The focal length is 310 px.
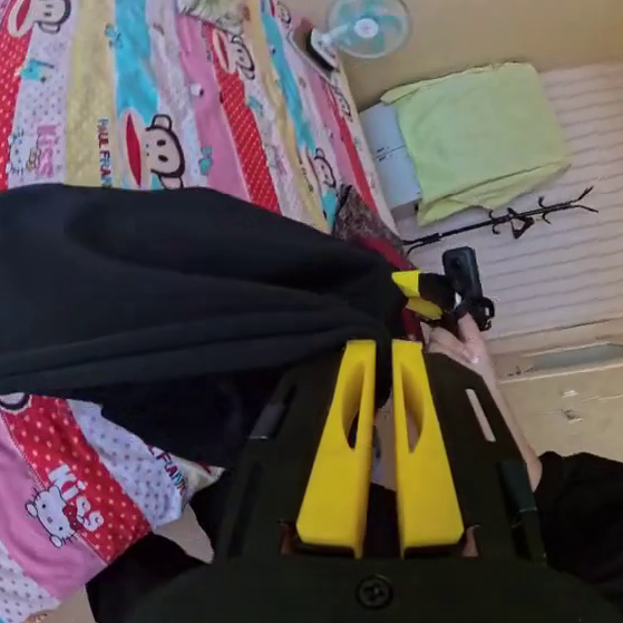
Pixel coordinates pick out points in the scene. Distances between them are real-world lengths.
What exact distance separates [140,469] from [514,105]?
7.236ft

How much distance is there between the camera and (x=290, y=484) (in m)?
0.069

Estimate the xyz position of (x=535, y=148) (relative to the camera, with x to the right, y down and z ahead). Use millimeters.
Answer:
(1205, -993, 1366)

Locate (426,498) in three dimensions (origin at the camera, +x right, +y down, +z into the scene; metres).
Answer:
(0.024, 0.043, 0.059)

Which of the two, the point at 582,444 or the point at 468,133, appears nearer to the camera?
the point at 582,444

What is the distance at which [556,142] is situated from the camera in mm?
1294

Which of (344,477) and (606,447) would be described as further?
(606,447)

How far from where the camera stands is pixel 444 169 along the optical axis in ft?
5.377

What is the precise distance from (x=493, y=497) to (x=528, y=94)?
2.188m

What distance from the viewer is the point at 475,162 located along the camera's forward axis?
1.546 meters

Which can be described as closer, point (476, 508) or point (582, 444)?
point (476, 508)

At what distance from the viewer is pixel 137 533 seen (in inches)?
12.09

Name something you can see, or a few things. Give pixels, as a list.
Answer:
- bed (72, 58)
- black pants (128, 292)

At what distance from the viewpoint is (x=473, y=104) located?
4.843ft

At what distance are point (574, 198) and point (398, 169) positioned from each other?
1.140 m

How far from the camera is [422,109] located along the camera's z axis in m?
1.616

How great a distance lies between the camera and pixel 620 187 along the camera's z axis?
1.255 m
